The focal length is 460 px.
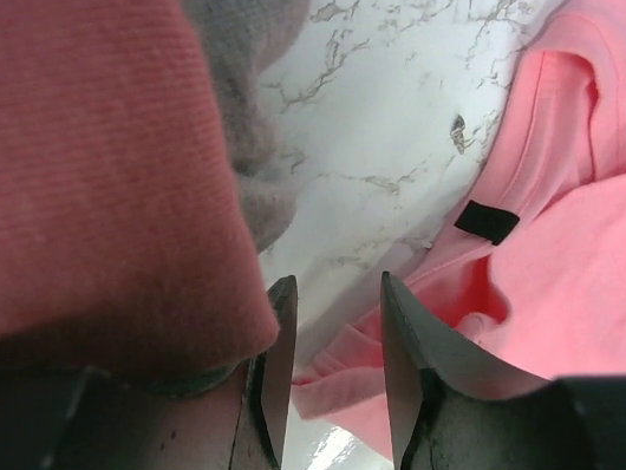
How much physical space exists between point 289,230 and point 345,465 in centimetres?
11.2

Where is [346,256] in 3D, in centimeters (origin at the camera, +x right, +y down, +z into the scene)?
(1.4, 0.9, 18.6)

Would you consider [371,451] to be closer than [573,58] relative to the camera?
No

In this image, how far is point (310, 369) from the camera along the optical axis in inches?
7.53

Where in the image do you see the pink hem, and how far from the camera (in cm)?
(347, 378), 17.8 cm

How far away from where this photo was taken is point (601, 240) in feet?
0.672

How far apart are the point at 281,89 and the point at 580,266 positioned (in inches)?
6.11

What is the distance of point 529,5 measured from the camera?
0.602ft

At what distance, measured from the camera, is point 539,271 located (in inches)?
7.92

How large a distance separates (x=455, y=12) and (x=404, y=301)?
0.406 ft

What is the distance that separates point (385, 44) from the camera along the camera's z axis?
0.171 metres

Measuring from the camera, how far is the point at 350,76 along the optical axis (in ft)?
0.558

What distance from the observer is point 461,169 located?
0.191 metres

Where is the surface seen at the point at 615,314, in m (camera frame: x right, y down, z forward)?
(0.147, 0.039, 0.215)

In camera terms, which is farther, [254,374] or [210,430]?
[254,374]

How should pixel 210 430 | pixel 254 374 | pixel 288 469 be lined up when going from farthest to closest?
pixel 288 469 → pixel 254 374 → pixel 210 430

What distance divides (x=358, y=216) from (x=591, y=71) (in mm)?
117

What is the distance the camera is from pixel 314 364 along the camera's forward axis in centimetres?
19.0
